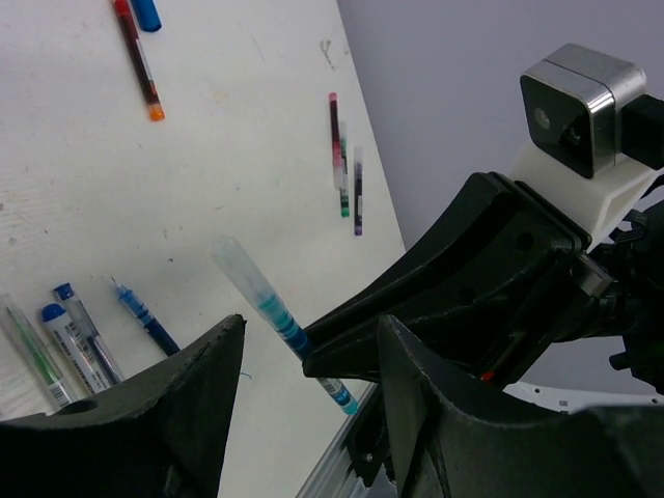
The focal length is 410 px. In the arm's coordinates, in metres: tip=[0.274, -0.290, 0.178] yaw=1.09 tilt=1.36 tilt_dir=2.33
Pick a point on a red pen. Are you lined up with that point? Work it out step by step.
Red pen: pixel (138, 57)
Going straight down, the gripper lands at: (89, 344)
Offset right in the picture ≈ -0.005 m (as if seen from straight overhead; perspective puts the point's pixel right of the landing spot)
Offset up in the picture ≈ 0.207 m
Picture right, in the arm's axes = (cos(yaw), sin(yaw)) = (cos(1.09), sin(1.09)) = (0.462, 0.887)
Picture up, in the arm's axes = (-sin(yaw), cos(yaw)) = (-0.887, 0.462)
Move = offset right × picture right + offset up × picture up = -0.005 × (0.462, 0.887) + 0.207 × (-0.887, 0.462) = (-0.186, 0.091) m
Goal = tip + move = (0.274, -0.290) + (-0.186, 0.091) = (0.088, -0.199) m
Length of the move = √((-0.186)² + 0.091²) = 0.207 m
Lined up (within 0.02 m)? 0.207 ≥ 0.02, so no
